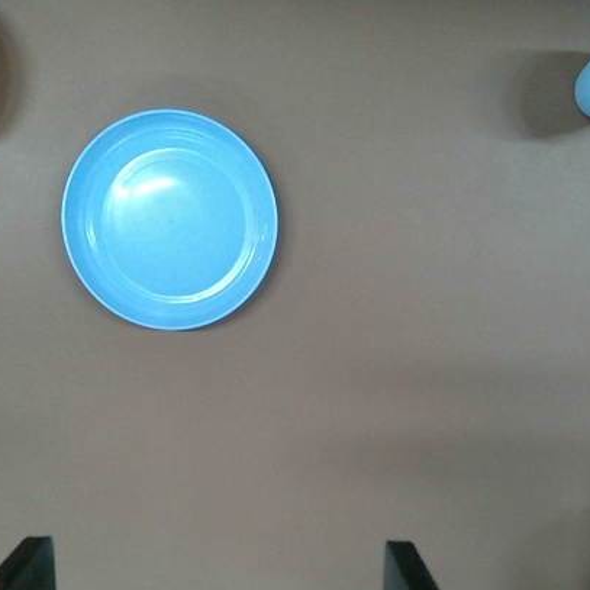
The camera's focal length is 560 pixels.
The scene depth at the blue plate at <170, 218> is 530 millimeters.
For the blue plate at <170, 218>, the width is 201 millimeters.
